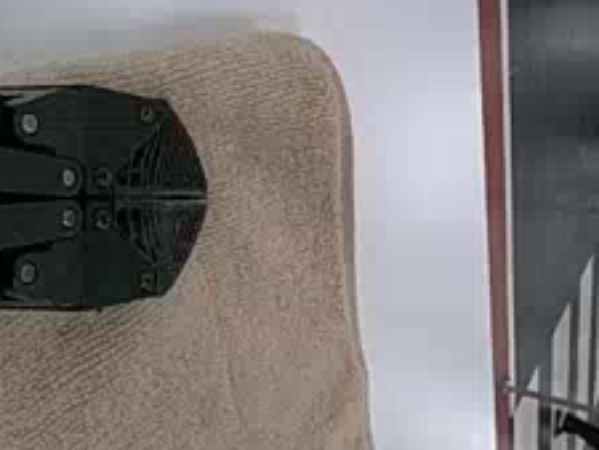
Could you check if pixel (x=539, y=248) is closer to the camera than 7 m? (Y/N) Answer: Y
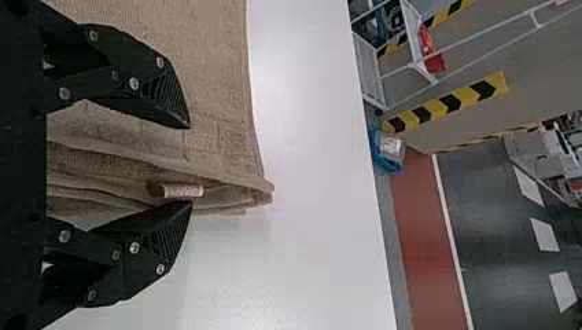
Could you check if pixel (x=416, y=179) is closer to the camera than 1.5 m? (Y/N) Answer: N
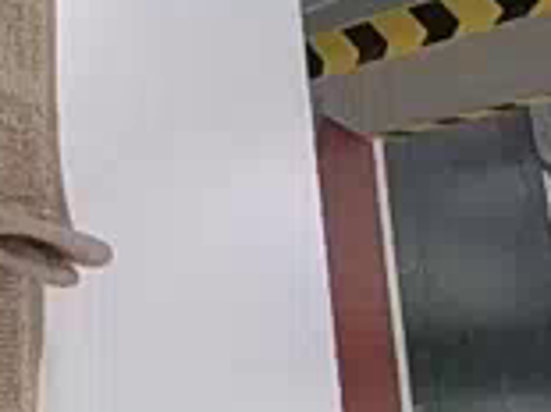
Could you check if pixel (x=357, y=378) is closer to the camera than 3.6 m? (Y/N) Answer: Y
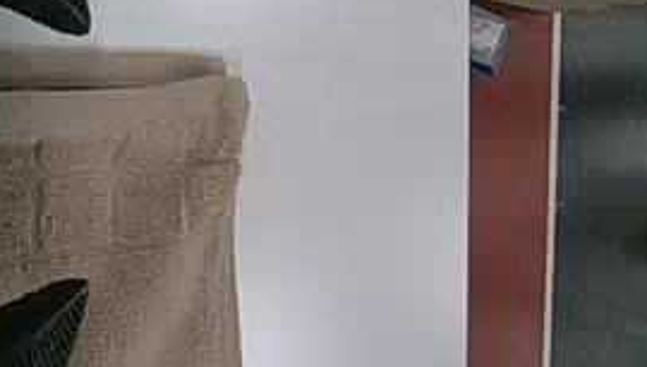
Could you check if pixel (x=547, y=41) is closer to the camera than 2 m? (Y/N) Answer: N
